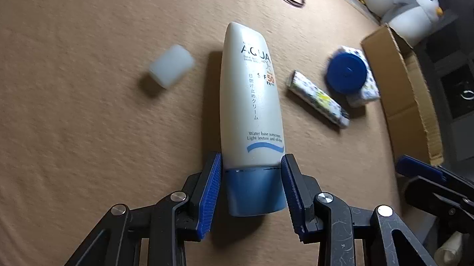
which is bigger, the sunscreen tube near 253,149 or the small white cap near 175,62, in real life? Answer in JSON. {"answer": "sunscreen tube"}
Does the cardboard box near 406,100 need moving right or left to be centred horizontally in the frame? Answer in JSON. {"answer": "left"}
To end up at the small white cap near 175,62, does the cardboard box near 406,100 have to move farther from the camera or closer to it? Answer in JSON. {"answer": "closer"}
The cardboard box near 406,100 stays put; if you carried the small white cap near 175,62 there, would you move it right or left across the image? Answer in JSON. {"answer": "right"}
